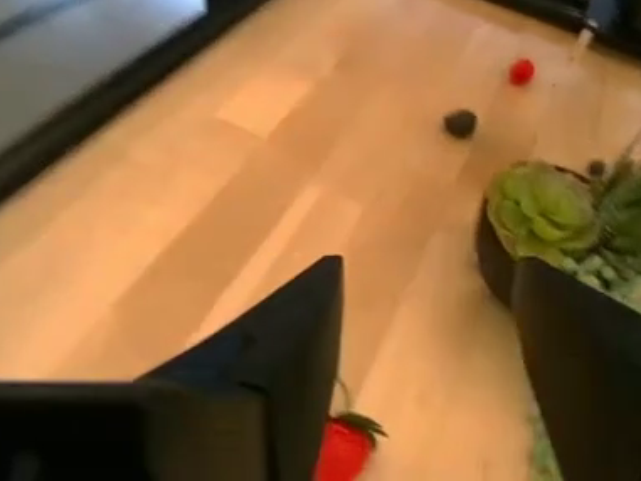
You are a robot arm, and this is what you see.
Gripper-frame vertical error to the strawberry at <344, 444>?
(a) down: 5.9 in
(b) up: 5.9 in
a
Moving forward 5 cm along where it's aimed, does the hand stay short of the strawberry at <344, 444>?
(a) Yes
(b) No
a
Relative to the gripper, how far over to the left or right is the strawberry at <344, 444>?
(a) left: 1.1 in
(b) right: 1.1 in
a
